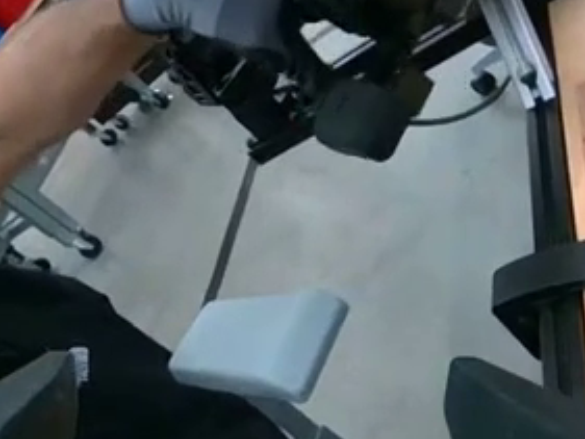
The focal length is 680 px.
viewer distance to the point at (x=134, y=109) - 440 cm
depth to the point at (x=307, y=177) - 247 cm
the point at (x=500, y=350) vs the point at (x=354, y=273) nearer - the point at (x=500, y=350)
